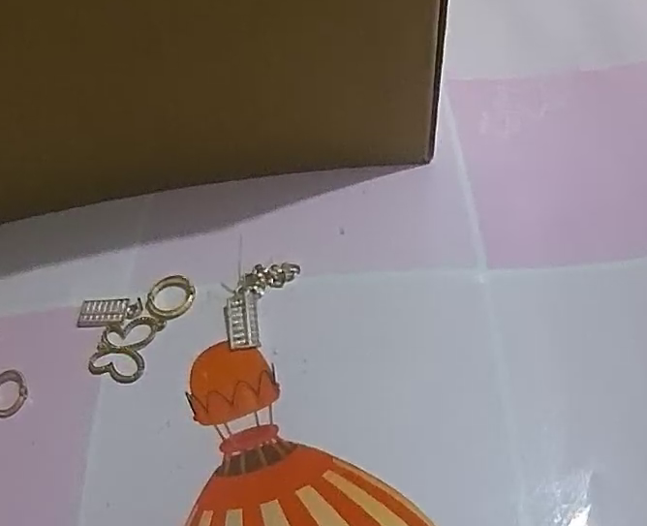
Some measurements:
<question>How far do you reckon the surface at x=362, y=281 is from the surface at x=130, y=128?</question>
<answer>7.9 cm</answer>
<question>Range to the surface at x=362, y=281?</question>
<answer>14.8 cm</answer>
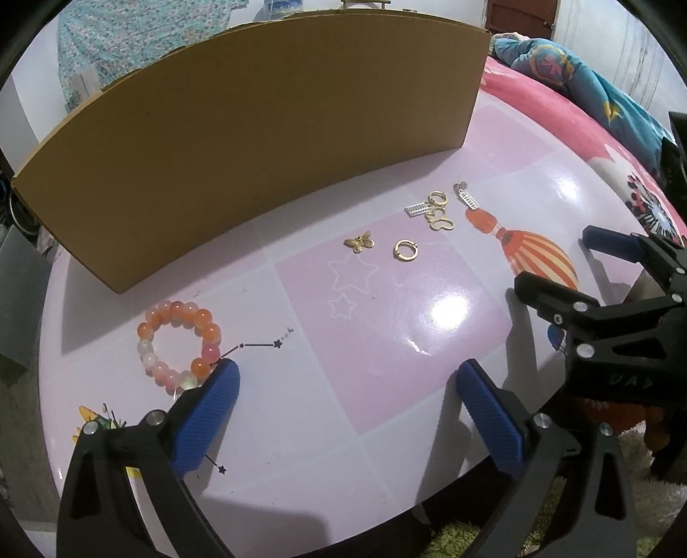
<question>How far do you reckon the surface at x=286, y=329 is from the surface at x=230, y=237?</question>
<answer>7.0 cm</answer>
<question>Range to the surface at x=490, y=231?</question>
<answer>14.5 cm</answer>
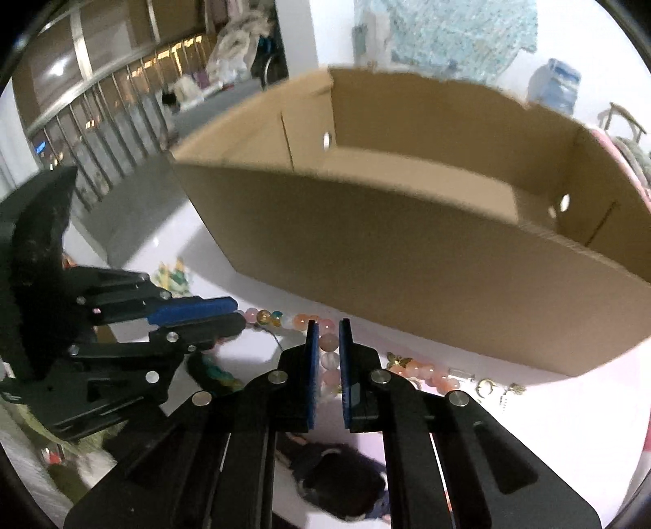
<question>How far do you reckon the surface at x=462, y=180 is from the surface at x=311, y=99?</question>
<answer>19.5 cm</answer>
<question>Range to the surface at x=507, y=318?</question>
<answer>10.7 cm</answer>
